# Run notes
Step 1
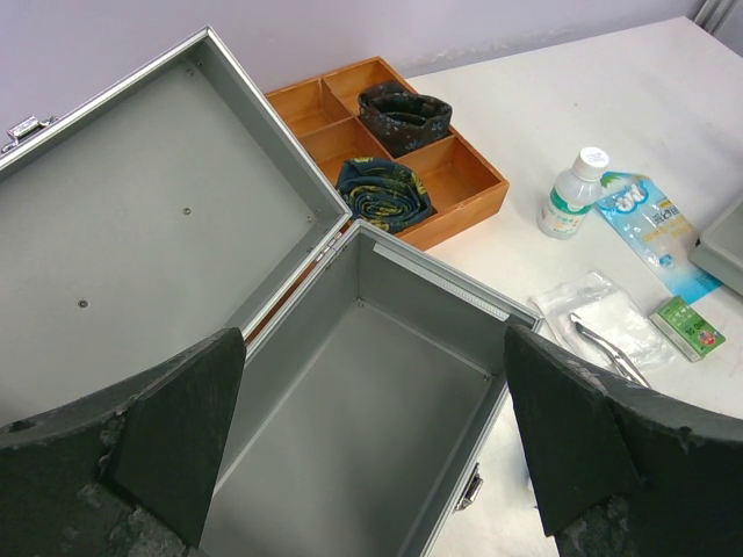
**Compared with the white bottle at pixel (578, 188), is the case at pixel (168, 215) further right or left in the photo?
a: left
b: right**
a

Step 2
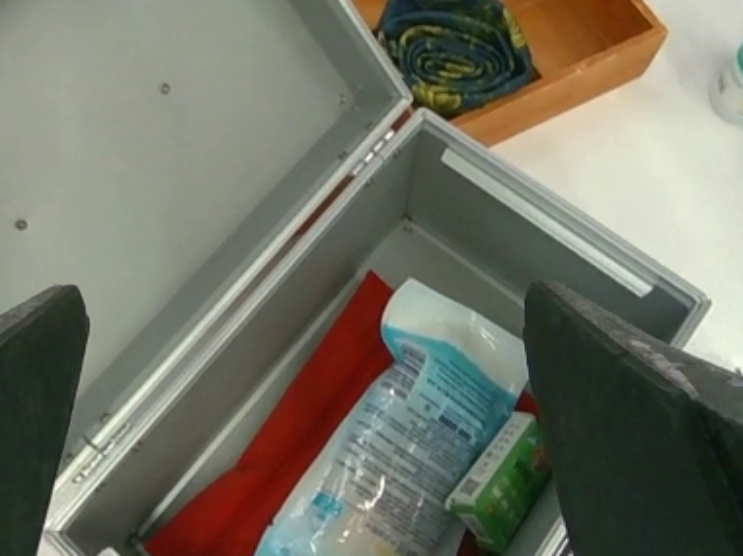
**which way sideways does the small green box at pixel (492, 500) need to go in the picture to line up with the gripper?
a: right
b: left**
b

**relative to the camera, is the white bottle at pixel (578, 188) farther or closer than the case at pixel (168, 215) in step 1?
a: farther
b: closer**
a

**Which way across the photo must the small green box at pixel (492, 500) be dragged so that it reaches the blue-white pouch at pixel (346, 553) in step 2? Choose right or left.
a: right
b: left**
b

